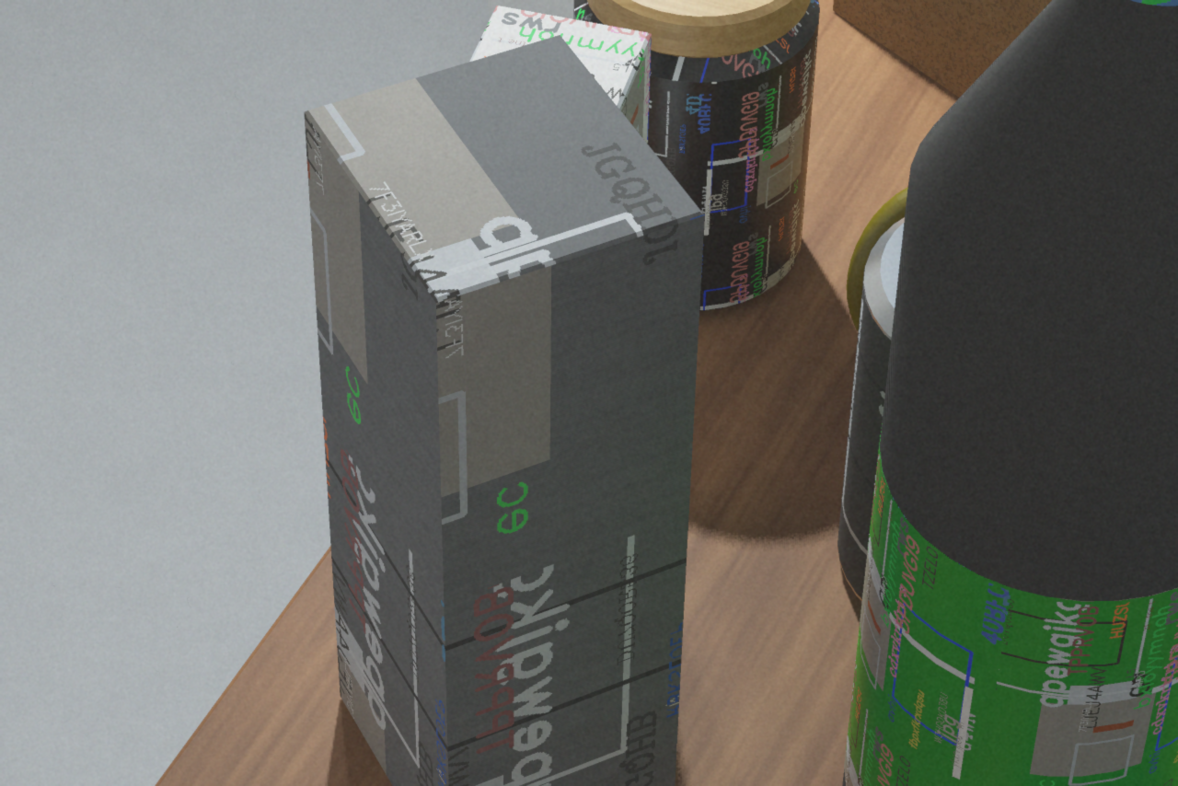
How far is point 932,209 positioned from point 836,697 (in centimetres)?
24.8

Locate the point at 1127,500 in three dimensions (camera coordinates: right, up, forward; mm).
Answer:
(114, -23, 678)

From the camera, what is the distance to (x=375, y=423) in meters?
0.762

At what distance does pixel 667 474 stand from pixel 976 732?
95mm

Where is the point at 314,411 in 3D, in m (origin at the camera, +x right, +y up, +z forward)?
(-0.171, -0.012, 1.994)

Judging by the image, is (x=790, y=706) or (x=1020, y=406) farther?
(x=790, y=706)

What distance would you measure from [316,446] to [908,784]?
1.230 m

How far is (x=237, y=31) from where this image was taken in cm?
226.6

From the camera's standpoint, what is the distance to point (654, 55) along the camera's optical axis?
3.031ft

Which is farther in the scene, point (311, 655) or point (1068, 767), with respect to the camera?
point (311, 655)

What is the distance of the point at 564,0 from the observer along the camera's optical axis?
2.151 meters

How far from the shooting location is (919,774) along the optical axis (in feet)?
2.497

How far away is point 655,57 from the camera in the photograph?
0.924 metres

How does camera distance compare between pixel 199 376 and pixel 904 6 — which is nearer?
pixel 904 6

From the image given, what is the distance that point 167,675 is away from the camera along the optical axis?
183.8 centimetres

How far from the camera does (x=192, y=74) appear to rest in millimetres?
2231
